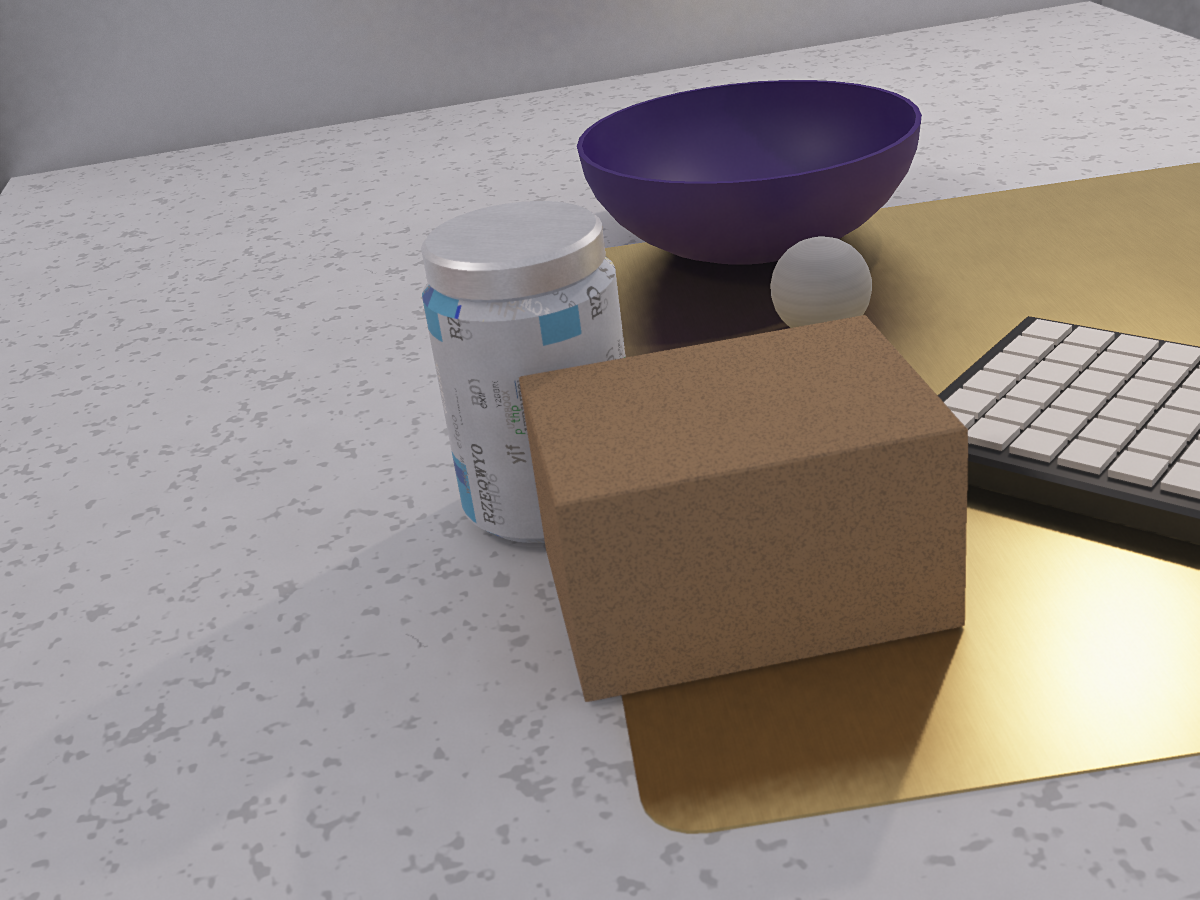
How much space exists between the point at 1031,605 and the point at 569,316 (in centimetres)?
18.7

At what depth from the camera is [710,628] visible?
0.443 m

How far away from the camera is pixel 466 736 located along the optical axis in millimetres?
444

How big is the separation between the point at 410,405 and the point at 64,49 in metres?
0.597

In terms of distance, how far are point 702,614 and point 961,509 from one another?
8.8cm

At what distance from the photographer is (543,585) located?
51.4cm

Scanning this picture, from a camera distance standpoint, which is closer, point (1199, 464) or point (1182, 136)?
point (1199, 464)

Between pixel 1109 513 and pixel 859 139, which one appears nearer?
pixel 1109 513

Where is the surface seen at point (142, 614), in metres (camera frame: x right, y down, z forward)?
(-0.174, 0.063, 0.528)

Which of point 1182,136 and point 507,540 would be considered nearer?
point 507,540

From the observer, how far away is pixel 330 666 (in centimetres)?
48.5

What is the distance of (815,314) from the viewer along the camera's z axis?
0.645 m

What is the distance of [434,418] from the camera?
645 mm

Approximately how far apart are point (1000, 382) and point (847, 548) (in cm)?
17.1

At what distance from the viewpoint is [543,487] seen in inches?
18.17

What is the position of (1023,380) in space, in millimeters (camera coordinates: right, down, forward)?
(175, -29, 572)

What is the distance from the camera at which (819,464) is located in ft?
1.383
